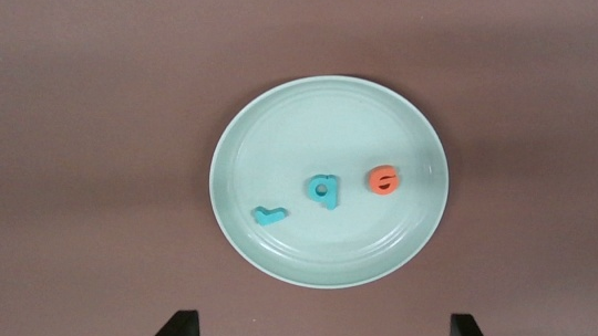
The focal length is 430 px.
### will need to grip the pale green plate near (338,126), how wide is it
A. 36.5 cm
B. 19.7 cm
B

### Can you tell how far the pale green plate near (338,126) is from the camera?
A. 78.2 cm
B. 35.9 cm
B

